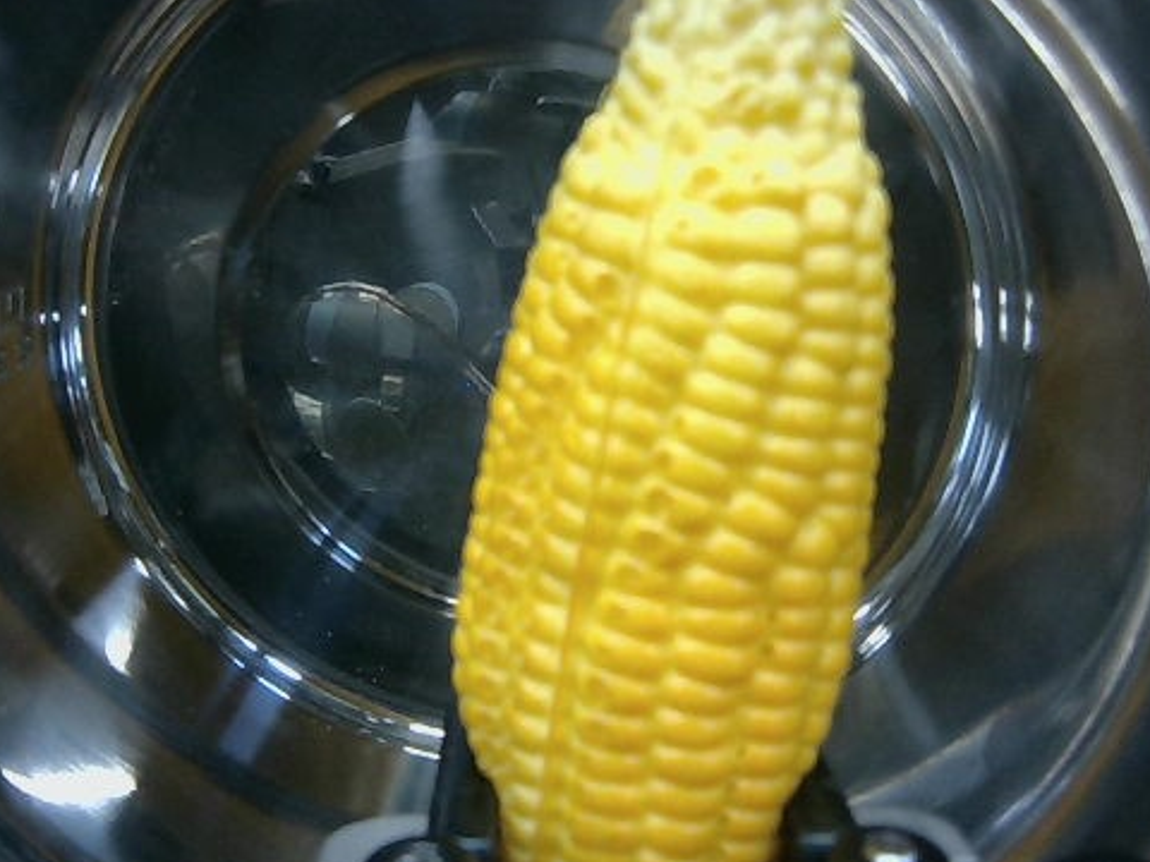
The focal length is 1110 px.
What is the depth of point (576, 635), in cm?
11.2
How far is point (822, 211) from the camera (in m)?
0.103
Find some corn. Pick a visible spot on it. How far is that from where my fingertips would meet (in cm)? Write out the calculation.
Where the fingertips would meet: at (617, 763), depth ≈ 16.0 cm
Corn: at (664, 554), depth ≈ 10.6 cm
Ahead = object depth - fingertip depth = 10.6 - 16.0 = -5.4 cm
Right of the fingertips ≈ 0.1 cm
Down from the fingertips ≈ -4.0 cm
Distance = √(ahead² + right² + down²) = √((-5.4)² + 0.1² + (-4.0)²) = 6.7 cm
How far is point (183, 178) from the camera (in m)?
0.230
